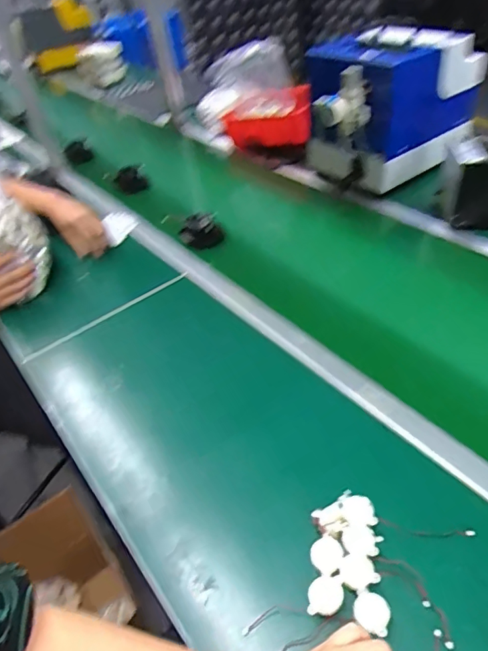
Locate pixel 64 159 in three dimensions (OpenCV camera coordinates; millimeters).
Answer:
(-536, -496, 1416)

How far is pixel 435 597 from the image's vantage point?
44.9 centimetres

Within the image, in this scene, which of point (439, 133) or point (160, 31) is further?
point (160, 31)

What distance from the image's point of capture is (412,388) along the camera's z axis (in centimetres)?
97.9

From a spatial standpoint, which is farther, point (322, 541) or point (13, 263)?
point (13, 263)

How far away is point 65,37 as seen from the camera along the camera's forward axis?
6.465ft

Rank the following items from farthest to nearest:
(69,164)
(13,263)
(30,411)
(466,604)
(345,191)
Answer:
(69,164), (345,191), (30,411), (13,263), (466,604)

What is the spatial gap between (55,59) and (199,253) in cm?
164.7

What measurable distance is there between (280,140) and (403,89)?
1.353 feet

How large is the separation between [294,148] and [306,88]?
0.162m

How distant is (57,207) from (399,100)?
2.381ft

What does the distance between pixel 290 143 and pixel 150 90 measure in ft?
2.737

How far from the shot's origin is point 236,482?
602 millimetres

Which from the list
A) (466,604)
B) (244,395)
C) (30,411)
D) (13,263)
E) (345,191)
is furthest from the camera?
(345,191)

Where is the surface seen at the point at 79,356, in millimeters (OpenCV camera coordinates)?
(-271, 52, 776)

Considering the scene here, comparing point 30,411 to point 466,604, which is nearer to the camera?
point 466,604

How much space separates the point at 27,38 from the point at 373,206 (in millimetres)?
1649

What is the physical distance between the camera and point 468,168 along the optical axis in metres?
0.835

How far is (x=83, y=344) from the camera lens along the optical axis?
0.796 metres

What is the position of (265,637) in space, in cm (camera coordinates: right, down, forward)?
(2.2, 31.3, 45.8)

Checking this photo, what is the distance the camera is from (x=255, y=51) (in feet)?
3.589

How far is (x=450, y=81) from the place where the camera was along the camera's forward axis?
3.218 feet

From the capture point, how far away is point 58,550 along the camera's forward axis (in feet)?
3.477
